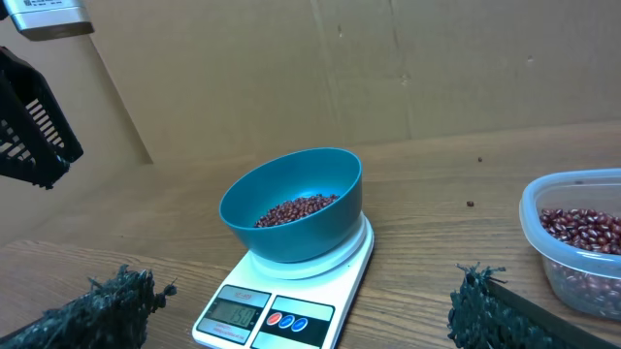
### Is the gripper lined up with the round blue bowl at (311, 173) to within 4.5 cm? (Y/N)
N.

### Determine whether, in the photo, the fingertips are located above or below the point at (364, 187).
Below.

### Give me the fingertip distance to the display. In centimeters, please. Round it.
27 cm.

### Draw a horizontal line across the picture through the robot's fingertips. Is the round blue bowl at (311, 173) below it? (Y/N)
N.

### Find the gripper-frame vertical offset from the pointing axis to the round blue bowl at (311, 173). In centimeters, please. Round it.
11 cm down.

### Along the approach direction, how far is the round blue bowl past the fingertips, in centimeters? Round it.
32 cm.

